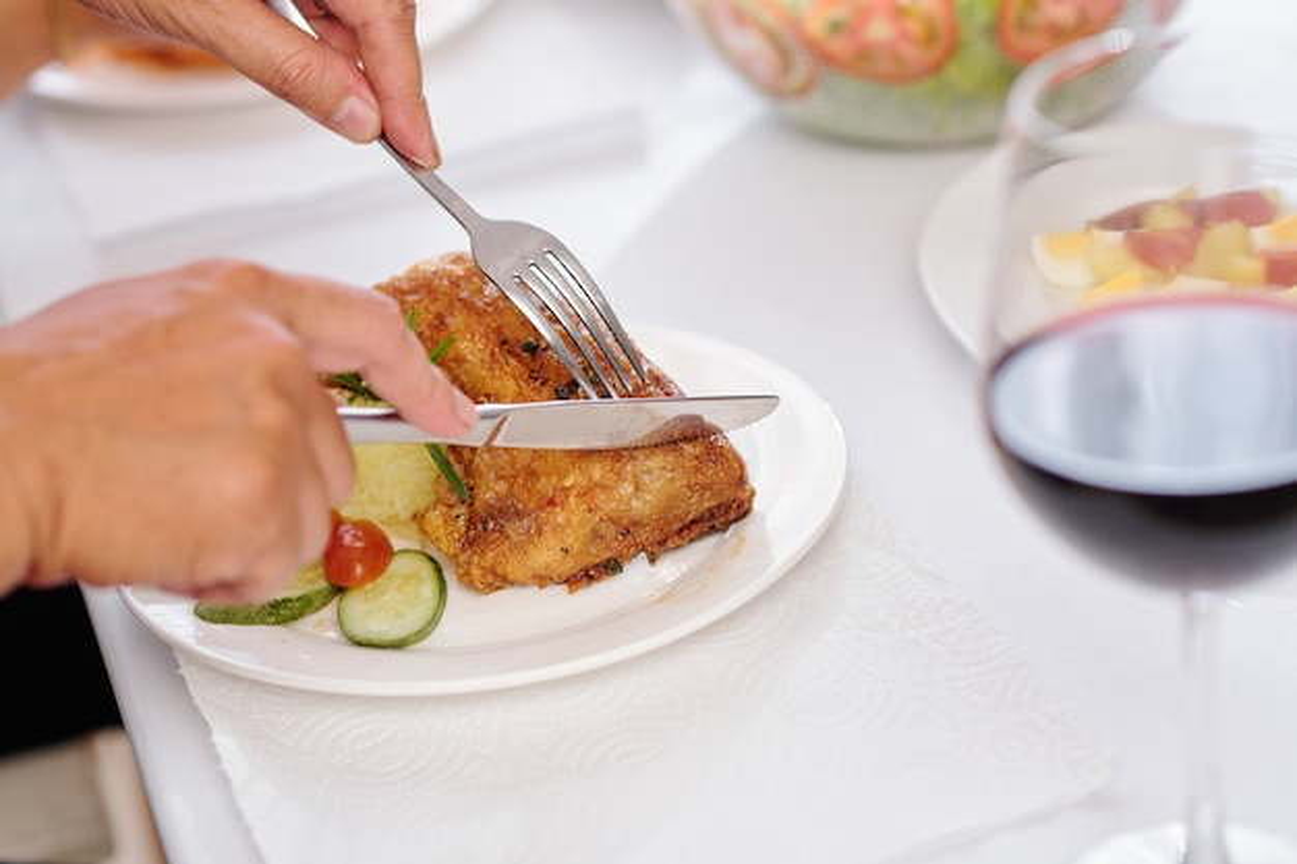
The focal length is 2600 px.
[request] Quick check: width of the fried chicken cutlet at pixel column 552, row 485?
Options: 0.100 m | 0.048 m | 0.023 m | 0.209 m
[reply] 0.100 m
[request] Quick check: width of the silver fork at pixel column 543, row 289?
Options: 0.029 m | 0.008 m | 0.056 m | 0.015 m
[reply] 0.029 m
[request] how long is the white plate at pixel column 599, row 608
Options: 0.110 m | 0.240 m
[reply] 0.240 m
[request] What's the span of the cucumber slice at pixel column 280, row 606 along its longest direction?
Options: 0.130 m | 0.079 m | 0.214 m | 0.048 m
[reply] 0.048 m
